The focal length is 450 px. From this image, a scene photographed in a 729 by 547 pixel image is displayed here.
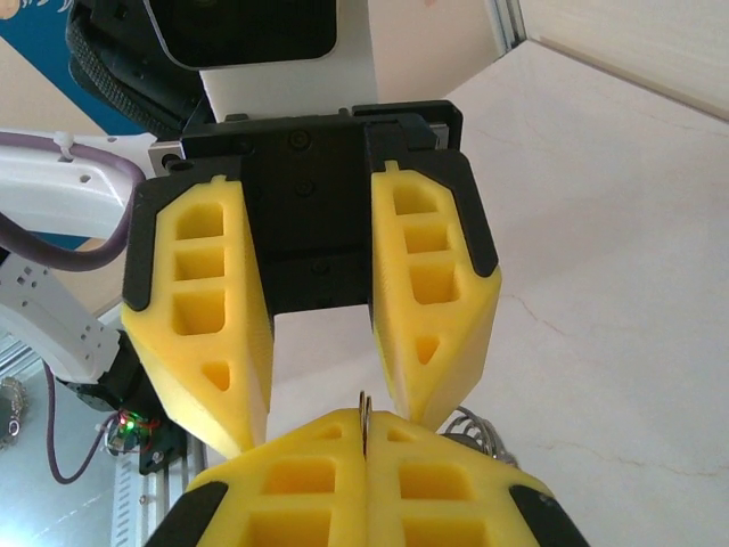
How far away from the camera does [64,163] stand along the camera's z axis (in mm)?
256

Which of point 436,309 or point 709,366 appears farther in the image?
point 709,366

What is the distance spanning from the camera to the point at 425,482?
72mm

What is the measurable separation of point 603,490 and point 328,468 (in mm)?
363

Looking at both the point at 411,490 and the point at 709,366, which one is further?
the point at 709,366

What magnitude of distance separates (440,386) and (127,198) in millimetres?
225

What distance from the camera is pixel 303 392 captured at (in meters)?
0.533

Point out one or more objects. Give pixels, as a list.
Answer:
- keyring (365,406)

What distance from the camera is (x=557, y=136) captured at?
58.3cm

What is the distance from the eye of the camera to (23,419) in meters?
0.784

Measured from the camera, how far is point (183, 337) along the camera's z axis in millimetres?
90

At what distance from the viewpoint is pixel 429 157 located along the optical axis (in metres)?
0.120

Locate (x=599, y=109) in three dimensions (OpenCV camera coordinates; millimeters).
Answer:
(307, -212, 574)

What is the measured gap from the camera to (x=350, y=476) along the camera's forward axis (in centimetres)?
6.6

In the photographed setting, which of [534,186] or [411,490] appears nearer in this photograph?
[411,490]

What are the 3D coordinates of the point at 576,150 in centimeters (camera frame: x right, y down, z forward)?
(26.7, -15.2, 55.3)

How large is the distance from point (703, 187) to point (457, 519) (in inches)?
20.77
